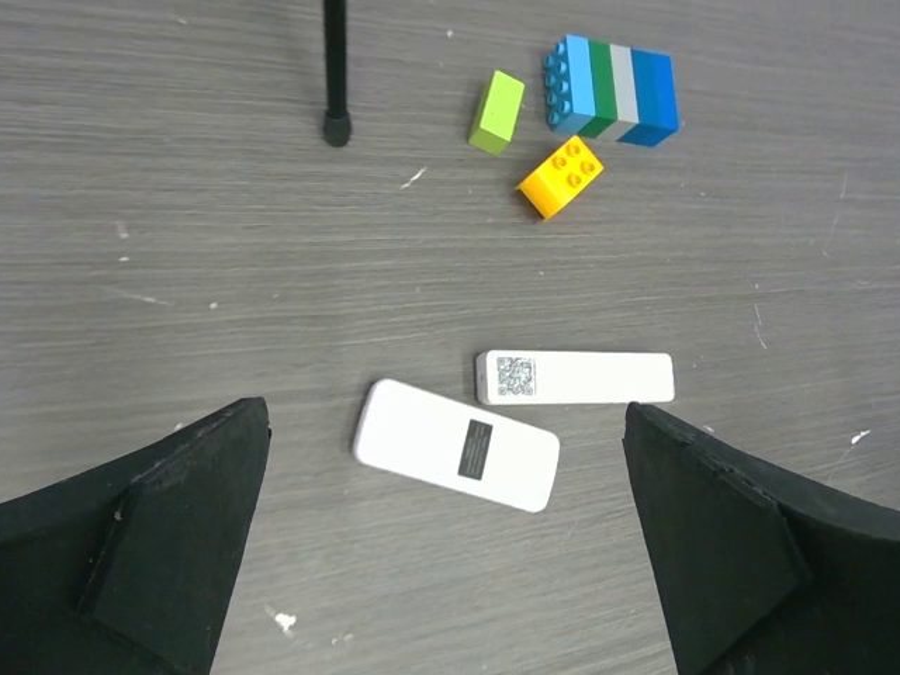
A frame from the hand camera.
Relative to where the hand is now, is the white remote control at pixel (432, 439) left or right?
Left.
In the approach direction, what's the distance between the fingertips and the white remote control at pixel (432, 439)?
4 inches.
